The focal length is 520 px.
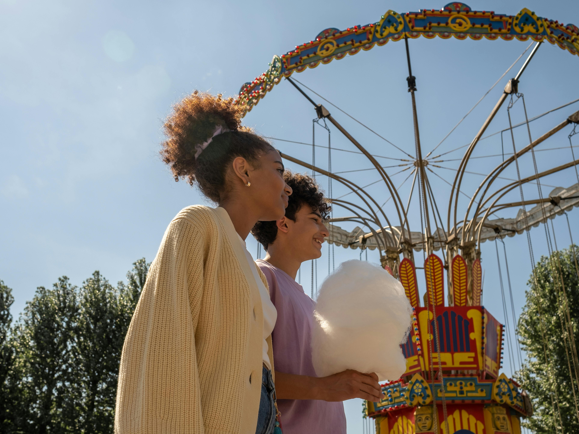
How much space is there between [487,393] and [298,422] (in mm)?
5960

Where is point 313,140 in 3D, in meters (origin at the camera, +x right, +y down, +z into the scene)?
(0.38, -1.22, 8.31)

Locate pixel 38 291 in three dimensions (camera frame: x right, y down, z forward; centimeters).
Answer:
(-787, 235, 1636)

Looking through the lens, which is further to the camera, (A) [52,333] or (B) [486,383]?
(A) [52,333]

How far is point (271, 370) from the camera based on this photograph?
1668 millimetres

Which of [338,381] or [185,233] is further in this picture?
[338,381]

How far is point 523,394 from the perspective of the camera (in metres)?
7.54

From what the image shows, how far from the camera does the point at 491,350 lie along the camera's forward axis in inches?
301

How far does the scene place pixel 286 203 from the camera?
1.99m

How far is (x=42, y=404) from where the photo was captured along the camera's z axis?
46.3 feet

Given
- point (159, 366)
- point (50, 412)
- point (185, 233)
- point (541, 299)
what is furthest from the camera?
point (541, 299)

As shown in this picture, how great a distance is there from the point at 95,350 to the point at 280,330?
14936 mm

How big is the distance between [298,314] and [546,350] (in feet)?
48.3

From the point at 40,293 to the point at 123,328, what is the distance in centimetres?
285

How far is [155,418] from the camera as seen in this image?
116 centimetres

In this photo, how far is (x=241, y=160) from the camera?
1875 millimetres

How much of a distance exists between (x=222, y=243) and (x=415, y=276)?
6.71 meters

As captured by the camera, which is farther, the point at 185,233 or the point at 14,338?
the point at 14,338

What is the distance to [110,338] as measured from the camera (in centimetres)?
1598

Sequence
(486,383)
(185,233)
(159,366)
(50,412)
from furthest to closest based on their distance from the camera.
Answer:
(50,412), (486,383), (185,233), (159,366)

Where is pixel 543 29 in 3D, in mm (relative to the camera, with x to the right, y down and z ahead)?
(3612, -2672, 7401)

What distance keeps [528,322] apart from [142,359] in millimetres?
17506

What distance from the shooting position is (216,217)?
157 cm
